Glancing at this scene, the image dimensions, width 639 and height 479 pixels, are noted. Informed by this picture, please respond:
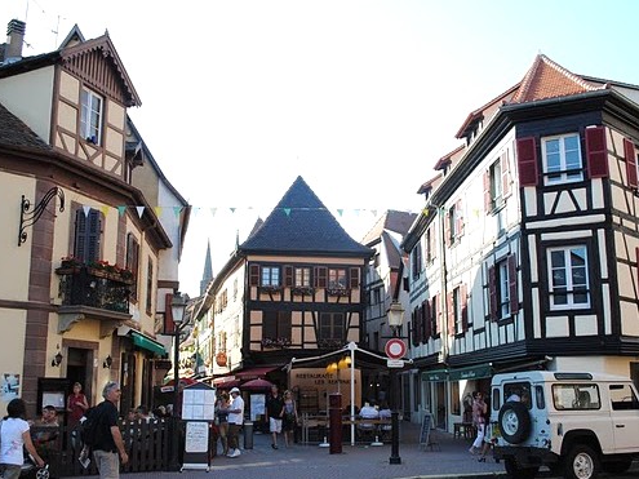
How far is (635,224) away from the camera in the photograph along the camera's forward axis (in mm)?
21109

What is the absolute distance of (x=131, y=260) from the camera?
2209 centimetres

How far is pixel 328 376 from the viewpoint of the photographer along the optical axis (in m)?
30.5

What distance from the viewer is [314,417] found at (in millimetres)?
23900

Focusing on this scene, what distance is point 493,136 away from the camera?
22.9m

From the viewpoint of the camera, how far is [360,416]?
23.9 metres

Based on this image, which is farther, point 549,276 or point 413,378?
point 413,378

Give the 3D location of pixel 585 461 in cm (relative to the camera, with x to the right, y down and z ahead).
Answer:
(445, 371, 1343)

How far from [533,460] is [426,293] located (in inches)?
787

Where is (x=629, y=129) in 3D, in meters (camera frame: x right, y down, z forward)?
(8.38, -2.97, 21.70)

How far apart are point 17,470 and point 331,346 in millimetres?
32568

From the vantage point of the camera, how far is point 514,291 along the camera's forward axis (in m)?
21.2

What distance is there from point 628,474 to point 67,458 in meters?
10.3

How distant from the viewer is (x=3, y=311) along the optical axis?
53.7 ft

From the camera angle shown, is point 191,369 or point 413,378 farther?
point 191,369

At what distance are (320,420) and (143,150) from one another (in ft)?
35.9

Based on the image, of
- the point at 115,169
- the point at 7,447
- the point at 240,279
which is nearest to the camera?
the point at 7,447

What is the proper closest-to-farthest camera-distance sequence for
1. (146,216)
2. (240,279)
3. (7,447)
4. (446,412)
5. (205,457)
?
(7,447) → (205,457) → (146,216) → (446,412) → (240,279)

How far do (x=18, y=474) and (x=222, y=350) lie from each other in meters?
42.2

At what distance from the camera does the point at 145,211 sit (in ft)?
74.6

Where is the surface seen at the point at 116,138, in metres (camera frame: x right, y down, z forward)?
(-4.98, -2.47, 20.00)

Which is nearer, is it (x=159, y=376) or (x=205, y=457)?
(x=205, y=457)

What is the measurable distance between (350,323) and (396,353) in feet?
83.6
